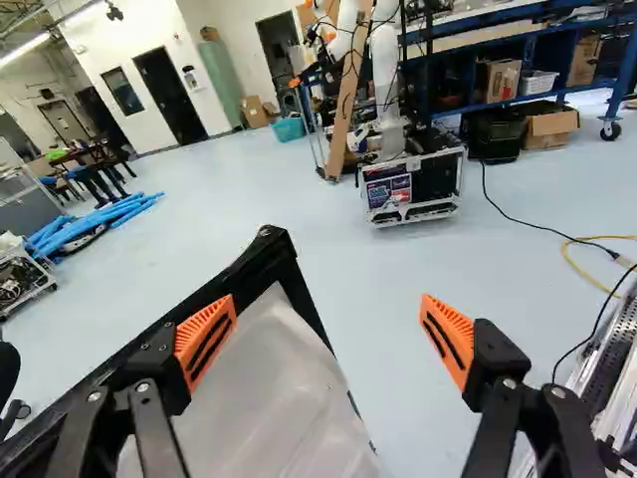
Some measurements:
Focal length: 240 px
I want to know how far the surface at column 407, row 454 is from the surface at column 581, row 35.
Around 2.88 meters
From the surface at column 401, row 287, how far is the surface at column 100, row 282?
Around 2.29 meters
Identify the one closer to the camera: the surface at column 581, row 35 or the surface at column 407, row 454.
The surface at column 407, row 454
